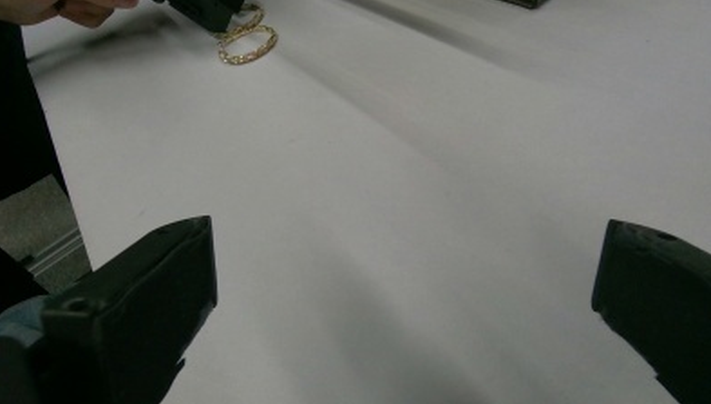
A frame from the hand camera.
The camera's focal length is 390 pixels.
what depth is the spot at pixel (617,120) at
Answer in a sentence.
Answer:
The spot at pixel (617,120) sits 6.6 inches from the camera.
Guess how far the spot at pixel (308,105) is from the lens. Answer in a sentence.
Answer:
The camera is separated from the spot at pixel (308,105) by 9.1 inches.
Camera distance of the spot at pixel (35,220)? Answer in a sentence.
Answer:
The range from the camera to the spot at pixel (35,220) is 40.7 inches.
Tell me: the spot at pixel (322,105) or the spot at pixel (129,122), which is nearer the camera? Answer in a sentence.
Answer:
Of the spot at pixel (322,105) and the spot at pixel (129,122), the shallower in depth is the spot at pixel (322,105).
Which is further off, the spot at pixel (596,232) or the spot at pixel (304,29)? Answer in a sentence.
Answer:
Comparing how far the spot at pixel (596,232) and the spot at pixel (304,29) are from the camera, the farther is the spot at pixel (304,29).
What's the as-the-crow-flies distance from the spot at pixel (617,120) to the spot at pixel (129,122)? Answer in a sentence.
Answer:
The estimated distance from the spot at pixel (129,122) to the spot at pixel (617,120) is 11.4 inches.
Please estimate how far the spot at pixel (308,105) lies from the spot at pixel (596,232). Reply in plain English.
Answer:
Straight-line distance, the spot at pixel (308,105) to the spot at pixel (596,232): 6.3 inches.
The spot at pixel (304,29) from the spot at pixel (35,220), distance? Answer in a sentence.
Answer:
Going straight from the spot at pixel (304,29) to the spot at pixel (35,220) covers 43.7 inches.
